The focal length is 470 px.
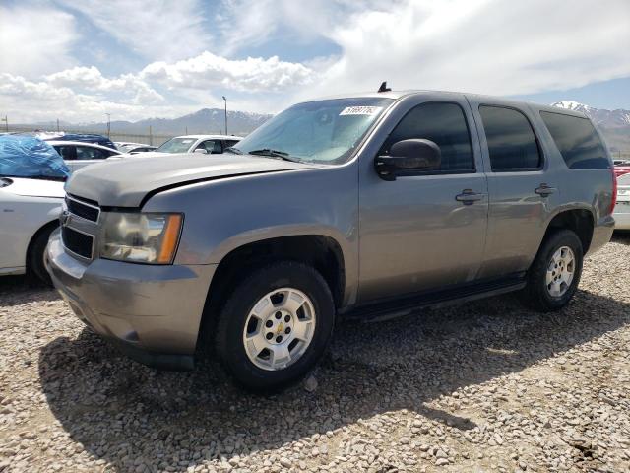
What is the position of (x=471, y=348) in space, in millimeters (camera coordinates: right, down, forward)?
(1215, 870, 3646)

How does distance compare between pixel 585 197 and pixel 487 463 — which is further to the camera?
pixel 585 197

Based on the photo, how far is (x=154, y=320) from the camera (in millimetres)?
2375

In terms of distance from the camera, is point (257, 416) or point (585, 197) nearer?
point (257, 416)

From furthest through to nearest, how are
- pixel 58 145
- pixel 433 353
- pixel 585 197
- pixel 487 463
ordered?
pixel 58 145
pixel 585 197
pixel 433 353
pixel 487 463

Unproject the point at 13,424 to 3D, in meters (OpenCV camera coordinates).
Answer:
(-1.59, 0.99, 2.47)

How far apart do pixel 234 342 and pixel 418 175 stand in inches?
65.4

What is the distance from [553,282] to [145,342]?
3.71 meters

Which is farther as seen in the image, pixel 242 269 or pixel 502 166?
pixel 502 166

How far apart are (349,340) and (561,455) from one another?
1663mm

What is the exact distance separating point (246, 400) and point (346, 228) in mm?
1191

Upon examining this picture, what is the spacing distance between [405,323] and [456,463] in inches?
71.6

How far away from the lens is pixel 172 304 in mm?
2371

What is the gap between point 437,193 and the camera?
3273 mm

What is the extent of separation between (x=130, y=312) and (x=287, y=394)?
1098mm

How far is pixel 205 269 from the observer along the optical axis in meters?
2.41

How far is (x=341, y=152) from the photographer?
3037 mm

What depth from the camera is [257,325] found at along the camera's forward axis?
2.69m

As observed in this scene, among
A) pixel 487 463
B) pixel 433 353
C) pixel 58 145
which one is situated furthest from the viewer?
pixel 58 145

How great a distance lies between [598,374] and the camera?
329 centimetres

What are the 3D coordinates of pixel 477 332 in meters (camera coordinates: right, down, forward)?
(1.38, 0.81, 3.97)

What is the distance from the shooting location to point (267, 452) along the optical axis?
2.33 m

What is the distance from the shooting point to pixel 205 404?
8.94 feet
